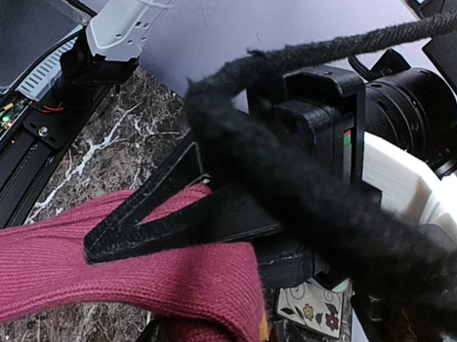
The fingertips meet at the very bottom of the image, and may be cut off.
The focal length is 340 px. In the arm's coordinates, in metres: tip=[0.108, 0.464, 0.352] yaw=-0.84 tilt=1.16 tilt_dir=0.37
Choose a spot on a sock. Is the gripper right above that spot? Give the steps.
Sock: at (7, 275)
Spot straight below the gripper: (221, 335)
Offset right in the picture: about -0.063 m
Offset up in the picture: about 0.011 m
Picture right, in the arm's axes = (cos(yaw), sin(yaw)) = (cos(-0.84), sin(-0.84)) = (0.667, -0.745)
Picture up, in the arm's axes = (-sin(yaw), cos(yaw)) = (0.745, 0.667)
Move = offset right * picture right + offset up * picture up = -0.063 * (0.667, -0.745) + 0.011 * (0.745, 0.667) = (-0.034, 0.054) m
New position = tip + move = (0.108, 0.464) + (-0.034, 0.054) = (0.074, 0.518) m
Distance to move = sqrt((-0.034)^2 + 0.054^2) = 0.064 m
Lined up (within 0.02 m)? 0.064 >= 0.02, so no
